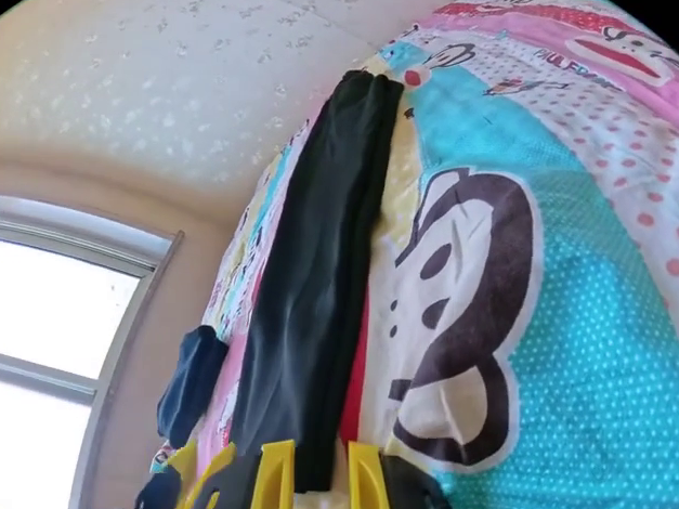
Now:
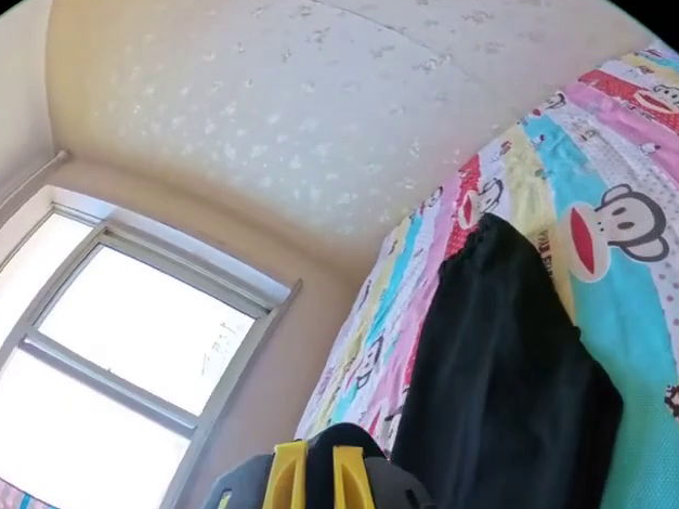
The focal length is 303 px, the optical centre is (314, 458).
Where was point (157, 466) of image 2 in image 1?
[63, 439]
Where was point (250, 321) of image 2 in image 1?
[135, 280]
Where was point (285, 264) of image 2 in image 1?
[164, 220]
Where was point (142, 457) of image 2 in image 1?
[47, 433]
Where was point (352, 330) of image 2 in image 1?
[235, 248]
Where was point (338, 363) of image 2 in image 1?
[225, 277]
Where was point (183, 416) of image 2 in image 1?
[83, 383]
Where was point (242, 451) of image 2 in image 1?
[146, 402]
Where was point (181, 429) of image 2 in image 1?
[82, 397]
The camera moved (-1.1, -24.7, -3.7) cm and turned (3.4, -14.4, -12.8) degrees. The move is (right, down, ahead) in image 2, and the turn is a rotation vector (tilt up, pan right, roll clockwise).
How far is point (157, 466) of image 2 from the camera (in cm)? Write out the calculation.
In image 1: (63, 439)
Lens distortion: too large to triangulate
Depth by eye ≈ 132.7 cm
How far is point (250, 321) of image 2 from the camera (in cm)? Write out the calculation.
In image 1: (135, 280)
Lens distortion: too large to triangulate
Depth by eye ≈ 156.9 cm
